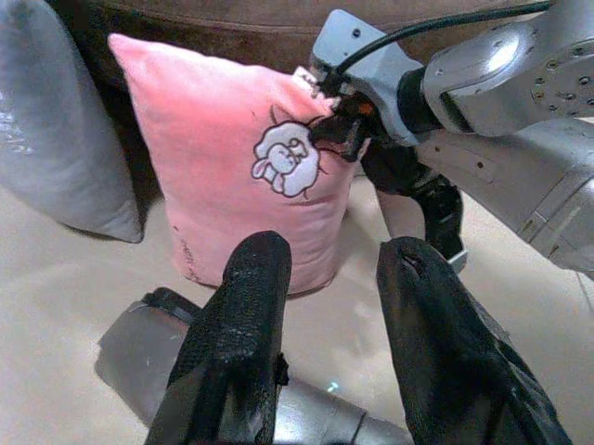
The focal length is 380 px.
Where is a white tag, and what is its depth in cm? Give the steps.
Position in the image: (303, 78)
Endpoints: (294, 71), (314, 85)
Apparent size = √((314 - 294)² + (85 - 71)²) = 24 px
Physical size ≈ 2.4 cm
Distance = focal length × physical size / apparent size = 380 × 2.4 / 24 = 38.0 cm
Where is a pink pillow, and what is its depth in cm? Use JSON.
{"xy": [242, 171], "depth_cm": 43.1}
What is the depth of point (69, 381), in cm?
55.8
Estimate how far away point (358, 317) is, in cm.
62.6
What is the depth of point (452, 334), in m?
0.066
